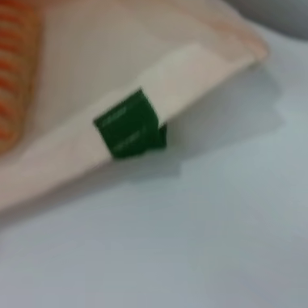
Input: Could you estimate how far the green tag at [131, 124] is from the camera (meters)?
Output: Approximately 0.310 meters.
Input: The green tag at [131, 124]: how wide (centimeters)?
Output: I'd put it at 3.7 centimeters.
